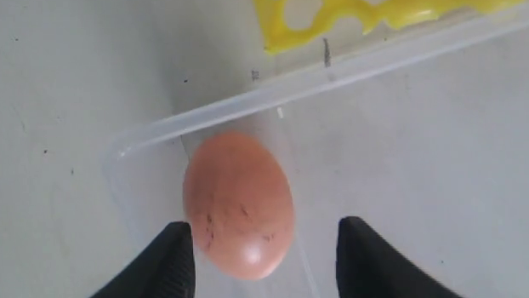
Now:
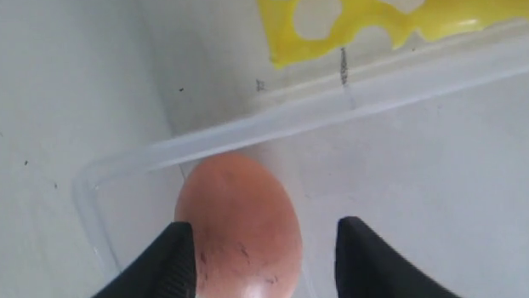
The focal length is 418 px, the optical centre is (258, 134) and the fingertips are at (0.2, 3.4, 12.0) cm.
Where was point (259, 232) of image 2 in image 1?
[257, 193]
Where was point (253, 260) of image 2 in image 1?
[252, 219]
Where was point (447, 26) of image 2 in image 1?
[409, 16]
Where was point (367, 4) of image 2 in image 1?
out of view
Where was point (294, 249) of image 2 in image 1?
[287, 209]
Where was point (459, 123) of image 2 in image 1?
[423, 99]
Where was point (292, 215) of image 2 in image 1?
[284, 181]
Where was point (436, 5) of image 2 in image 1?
out of view
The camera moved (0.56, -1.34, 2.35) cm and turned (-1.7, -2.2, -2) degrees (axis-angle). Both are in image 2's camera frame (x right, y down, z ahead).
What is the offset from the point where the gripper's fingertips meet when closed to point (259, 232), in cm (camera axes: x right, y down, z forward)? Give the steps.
In image 1: (257, 193)
Lens distortion: small
With the camera's turn undone = (257, 193) rotated by (1.7, 2.2, 2) degrees = (271, 181)
Disparity in y = 181 − 232 = -51 px
Pixels from centre = 181 − 134 = 47 px
Depth = (focal length × move down − pixels from centre × move ahead) / disparity = (418 × (-1.34) − 47 × 2.35) / (-51) = (-560.12 − 110.45) / (-51) = -670.57 / (-51) = 13.1 cm
Right of the camera = (x − centre x) × depth / focal length = (259 − 258) × 13.1 / 418 = 0.0 cm
Down from the camera = (y − centre y) × depth / focal length = (232 − 134) × 13.1 / 418 = 3.1 cm
Offset = (right, down, depth) − fingertips = (0.0, 3.1, 13.1) − (0.2, 3.4, 12.0) = (-0.2, -0.3, 1.1) cm
Between the fingers? maybe
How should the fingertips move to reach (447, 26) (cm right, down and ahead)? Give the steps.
In image 1: (409, 16)
Lens distortion: small
With the camera's turn undone = (409, 16) rotated by (1.7, 2.2, 2) degrees = (433, 6)
Disparity in y = 6 − 26 = -20 px
Pixels from centre = 6 − 134 = -128 px
Depth = (focal length × move down − pixels from centre × move ahead) / disparity = (418 × (-1.34) − (-128) × 2.35) / (-20) = (-560.12 − (-300.8)) / (-20) = -259.32 / (-20) = 13.0 cm
Right of the camera = (x − centre x) × depth / focal length = (447 − 258) × 13.0 / 418 = 5.9 cm
Down from the camera = (y − centre y) × depth / focal length = (26 − 134) × 13.0 / 418 = -3.4 cm
Offset = (right, down, depth) − fingertips = (5.9, -3.4, 13.0) − (0.2, 3.4, 12.0) = (5.7, -6.8, 1.0) cm
Between the fingers? no
